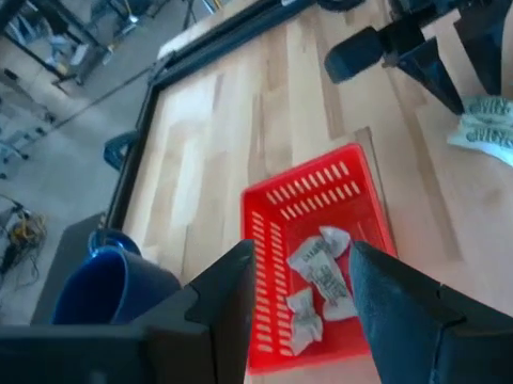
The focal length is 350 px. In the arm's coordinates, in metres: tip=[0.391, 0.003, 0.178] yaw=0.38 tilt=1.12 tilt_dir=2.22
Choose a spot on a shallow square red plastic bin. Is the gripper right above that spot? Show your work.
Shallow square red plastic bin: pixel (323, 193)
Spot straight below the gripper: (416, 372)
Error right in the picture ≈ -0.036 m
Error up in the picture ≈ 0.142 m
Picture right, in the arm's axes = (cos(yaw), sin(yaw)) = (cos(0.38), sin(0.38)) = (0.929, 0.371)
Picture up, in the arm's axes = (-sin(yaw), cos(yaw)) = (-0.371, 0.929)
Move = error right × picture right + error up × picture up = -0.036 × (0.929, 0.371) + 0.142 × (-0.371, 0.929) = (-0.086, 0.119) m
New position = tip + move = (0.391, 0.003) + (-0.086, 0.119) = (0.305, 0.122) m
Distance to move = √((-0.086)² + 0.119²) = 0.147 m
Lined up (within 0.02 m)? 0.147 ≥ 0.02, so no
